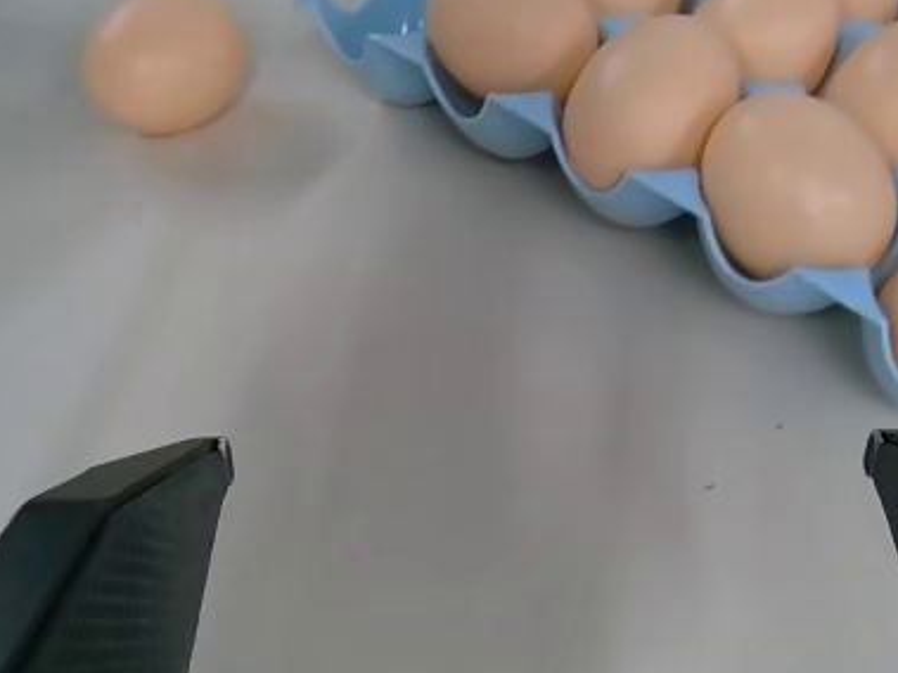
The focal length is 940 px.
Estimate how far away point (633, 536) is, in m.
0.201
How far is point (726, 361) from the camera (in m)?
0.238
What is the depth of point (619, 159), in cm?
23.3
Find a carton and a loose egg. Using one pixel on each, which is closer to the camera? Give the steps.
Carton: at (806, 290), depth ≈ 21.7 cm
Loose egg: at (164, 58), depth ≈ 26.3 cm
Compare the depths: 21.7 < 26.3
Closer: carton
